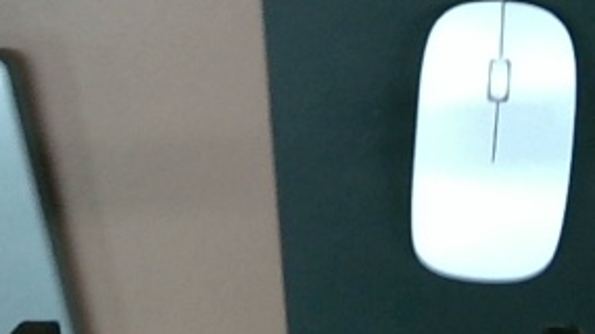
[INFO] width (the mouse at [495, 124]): 57 millimetres
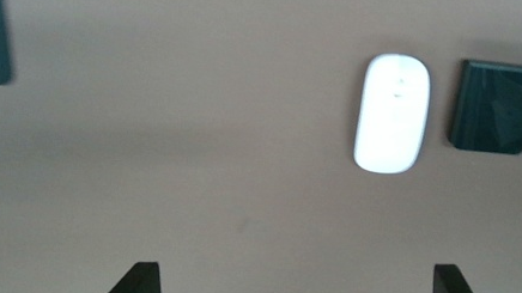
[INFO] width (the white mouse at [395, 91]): 58 millimetres
